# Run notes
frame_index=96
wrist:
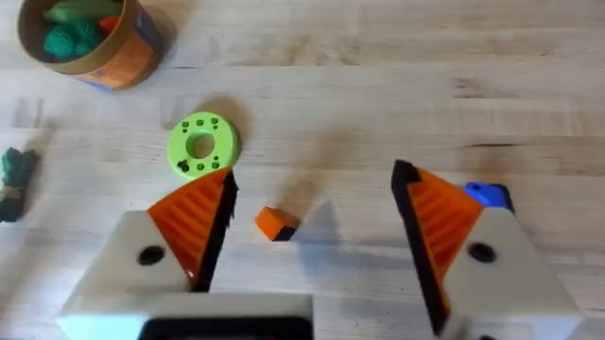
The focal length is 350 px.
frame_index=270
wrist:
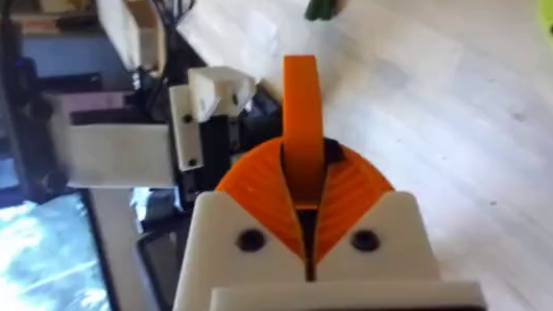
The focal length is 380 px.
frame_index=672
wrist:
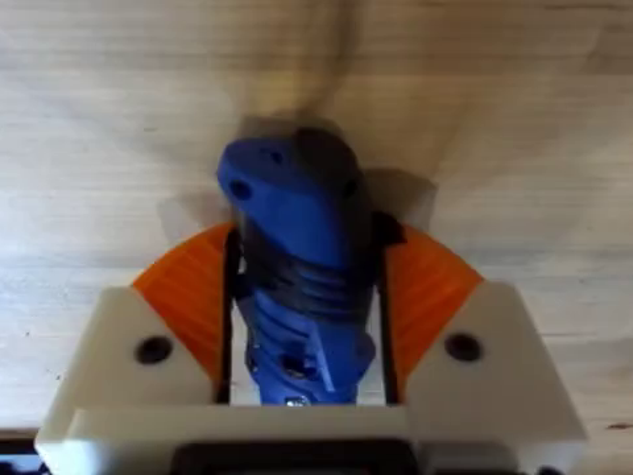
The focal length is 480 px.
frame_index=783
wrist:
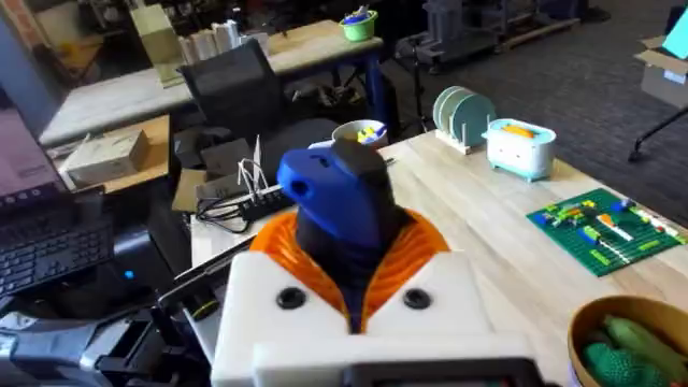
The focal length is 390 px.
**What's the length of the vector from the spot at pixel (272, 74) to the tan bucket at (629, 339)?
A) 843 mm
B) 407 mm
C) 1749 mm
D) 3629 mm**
C) 1749 mm

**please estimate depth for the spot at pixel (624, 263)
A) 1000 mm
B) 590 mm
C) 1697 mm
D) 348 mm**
B) 590 mm

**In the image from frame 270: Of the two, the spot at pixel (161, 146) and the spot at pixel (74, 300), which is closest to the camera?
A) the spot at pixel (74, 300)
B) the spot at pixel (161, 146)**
B) the spot at pixel (161, 146)

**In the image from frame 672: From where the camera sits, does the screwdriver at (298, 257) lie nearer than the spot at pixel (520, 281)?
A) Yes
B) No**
A) Yes

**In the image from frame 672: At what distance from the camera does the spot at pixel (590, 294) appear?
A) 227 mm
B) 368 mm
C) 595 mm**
A) 227 mm

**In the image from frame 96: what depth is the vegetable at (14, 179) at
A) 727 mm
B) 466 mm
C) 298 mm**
B) 466 mm

